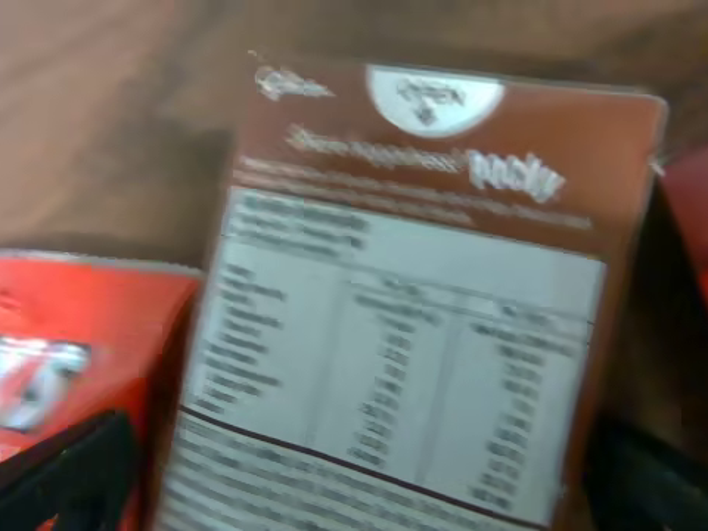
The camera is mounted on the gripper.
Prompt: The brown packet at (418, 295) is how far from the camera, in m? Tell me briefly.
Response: That's 0.084 metres.

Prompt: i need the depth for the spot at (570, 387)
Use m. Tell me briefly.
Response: Roughly 0.076 metres.

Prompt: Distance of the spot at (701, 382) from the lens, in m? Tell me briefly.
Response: Its depth is about 0.096 metres.

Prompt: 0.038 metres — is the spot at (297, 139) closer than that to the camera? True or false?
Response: False

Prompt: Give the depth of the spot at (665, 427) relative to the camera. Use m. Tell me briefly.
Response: The camera is 0.097 metres from the spot at (665, 427).

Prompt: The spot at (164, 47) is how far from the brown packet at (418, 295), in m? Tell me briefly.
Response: That's roughly 0.112 metres.

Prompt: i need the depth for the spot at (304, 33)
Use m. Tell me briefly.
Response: Approximately 0.129 metres.

